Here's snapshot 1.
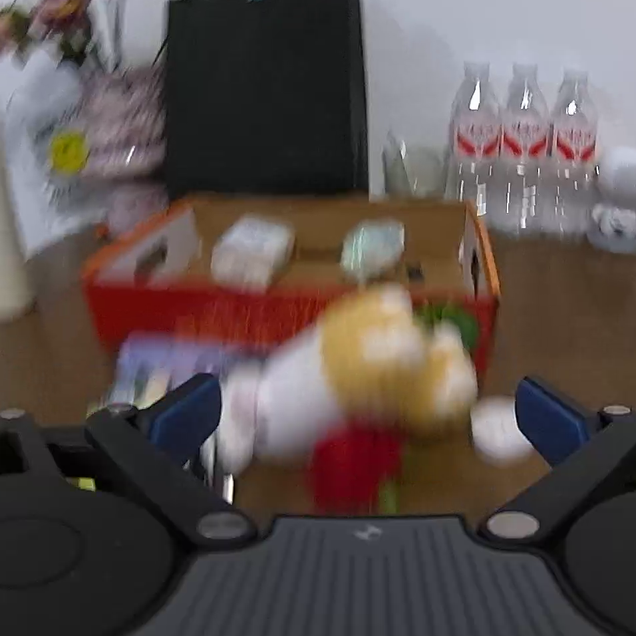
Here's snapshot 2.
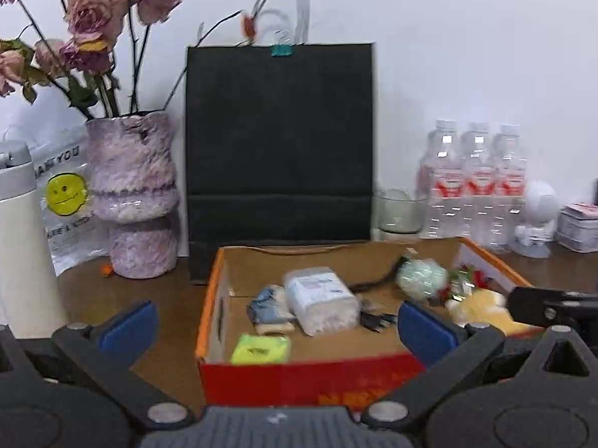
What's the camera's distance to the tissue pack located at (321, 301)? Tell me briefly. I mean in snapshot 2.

Somewhere near 38.9 cm.

